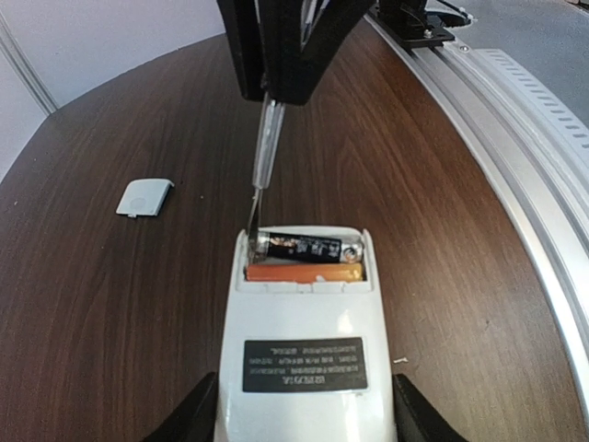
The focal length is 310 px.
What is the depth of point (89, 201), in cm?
25.5
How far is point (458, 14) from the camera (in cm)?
34.5
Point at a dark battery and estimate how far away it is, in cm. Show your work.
Position in the image: (269, 244)
Endpoints: (250, 246), (362, 249)
Size in the image = sqrt((362 - 250)^2 + (249 - 246)^2) = 112 px
Actual size ≈ 4.4 cm
Depth = focal length * actual size / size in the image = 310 * 4.4 / 112 = 12.2 cm
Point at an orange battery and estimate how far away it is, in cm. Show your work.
Position in the image: (304, 273)
Endpoints: (247, 274), (362, 273)
Size in the image = sqrt((362 - 247)^2 + (274 - 273)^2) = 115 px
Actual size ≈ 4.2 cm
Depth = focal length * actual size / size in the image = 310 * 4.2 / 115 = 11.3 cm
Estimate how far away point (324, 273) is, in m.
0.112
